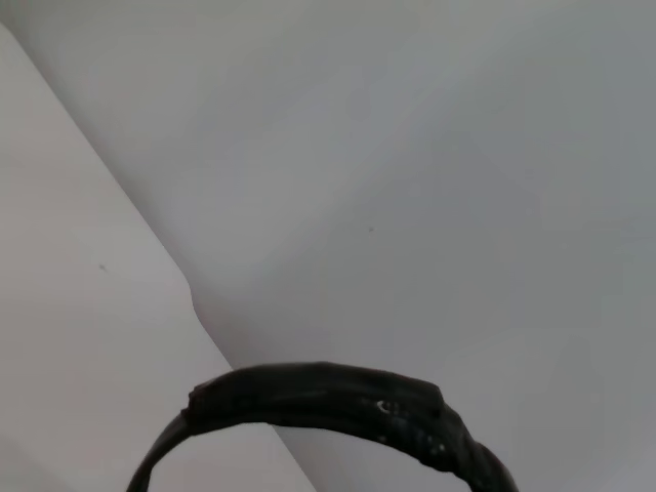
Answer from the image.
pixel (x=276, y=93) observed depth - 0.57 m
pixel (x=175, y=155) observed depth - 0.61 m
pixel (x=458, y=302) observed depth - 0.47 m
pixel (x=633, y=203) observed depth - 0.43 m
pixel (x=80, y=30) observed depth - 0.69 m
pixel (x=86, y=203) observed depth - 0.54 m
